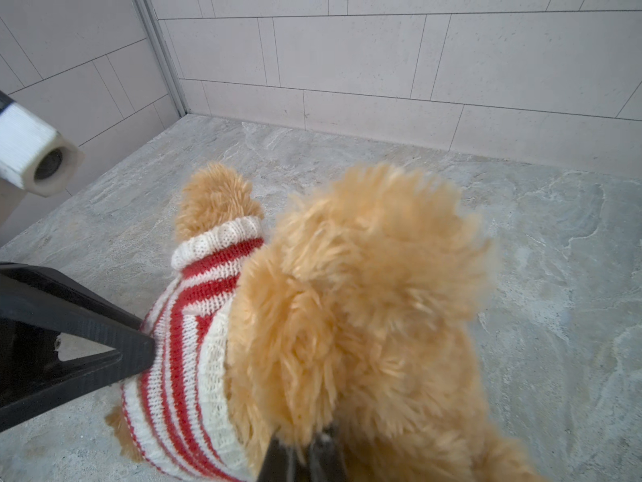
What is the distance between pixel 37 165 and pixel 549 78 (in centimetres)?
64.4

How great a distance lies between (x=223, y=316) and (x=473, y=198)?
1.591 ft

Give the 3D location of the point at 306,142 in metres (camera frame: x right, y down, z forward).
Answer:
(-0.038, -0.205, 0.630)

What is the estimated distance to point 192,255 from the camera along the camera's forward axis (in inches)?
5.07

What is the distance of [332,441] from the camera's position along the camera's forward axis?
68 mm

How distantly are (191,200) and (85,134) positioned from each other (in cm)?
70.7

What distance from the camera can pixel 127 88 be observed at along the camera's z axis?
0.664 metres

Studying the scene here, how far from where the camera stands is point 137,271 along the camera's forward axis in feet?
1.315

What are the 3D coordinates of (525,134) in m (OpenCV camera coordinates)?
(0.362, -0.175, 0.539)

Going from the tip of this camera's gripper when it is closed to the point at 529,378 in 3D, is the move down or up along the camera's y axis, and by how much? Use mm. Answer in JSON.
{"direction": "down", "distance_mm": 78}

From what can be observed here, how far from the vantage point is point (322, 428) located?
0.217 ft

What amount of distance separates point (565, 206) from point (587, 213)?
2.6 cm

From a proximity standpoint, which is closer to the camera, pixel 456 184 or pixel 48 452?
pixel 48 452

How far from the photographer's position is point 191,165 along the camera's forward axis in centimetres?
59.1

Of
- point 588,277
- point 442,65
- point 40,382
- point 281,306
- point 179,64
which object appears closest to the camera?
point 281,306

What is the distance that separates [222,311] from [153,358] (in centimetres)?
5.0

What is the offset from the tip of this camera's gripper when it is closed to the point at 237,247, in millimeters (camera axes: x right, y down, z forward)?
(-30, -53, 37)

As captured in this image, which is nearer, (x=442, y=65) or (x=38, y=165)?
(x=38, y=165)

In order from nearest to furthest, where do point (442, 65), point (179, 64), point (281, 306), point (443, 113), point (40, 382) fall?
point (281, 306), point (40, 382), point (442, 65), point (443, 113), point (179, 64)

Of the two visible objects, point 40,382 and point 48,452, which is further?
point 48,452

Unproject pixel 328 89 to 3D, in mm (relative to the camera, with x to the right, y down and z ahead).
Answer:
(12, -308, 621)

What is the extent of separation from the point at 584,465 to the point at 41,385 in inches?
15.81

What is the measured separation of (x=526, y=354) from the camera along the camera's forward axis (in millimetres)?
311

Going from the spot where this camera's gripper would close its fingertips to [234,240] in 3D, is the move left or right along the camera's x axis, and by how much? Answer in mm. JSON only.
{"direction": "left", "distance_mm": 32}

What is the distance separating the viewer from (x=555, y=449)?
10.03 inches

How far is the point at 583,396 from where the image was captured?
0.932 feet

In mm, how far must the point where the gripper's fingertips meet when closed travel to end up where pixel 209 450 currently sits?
41
